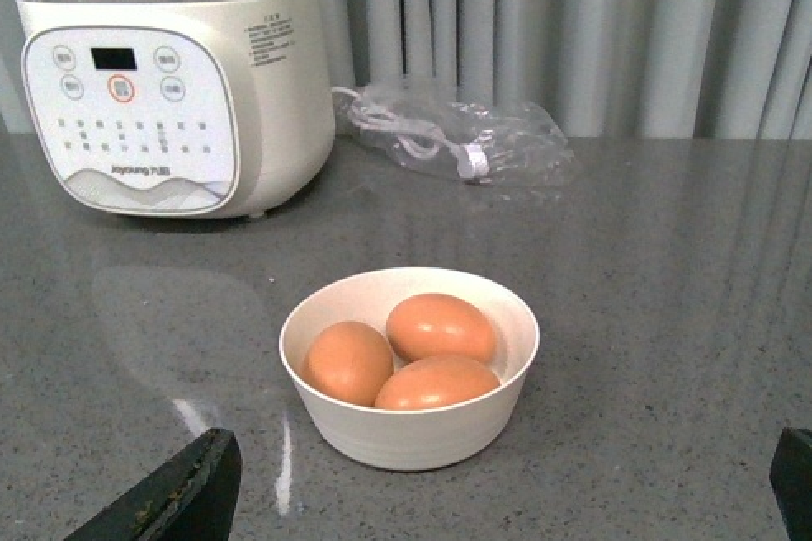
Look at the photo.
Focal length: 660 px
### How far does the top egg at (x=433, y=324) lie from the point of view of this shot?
12.7 inches.

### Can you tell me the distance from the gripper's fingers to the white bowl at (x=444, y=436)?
6.8 inches.

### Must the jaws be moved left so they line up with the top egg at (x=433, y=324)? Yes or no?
Yes.

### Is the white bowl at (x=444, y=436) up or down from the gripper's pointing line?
Down.

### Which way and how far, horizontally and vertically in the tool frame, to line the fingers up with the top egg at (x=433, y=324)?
Left by 0.5 inches; down by 4.0 inches.

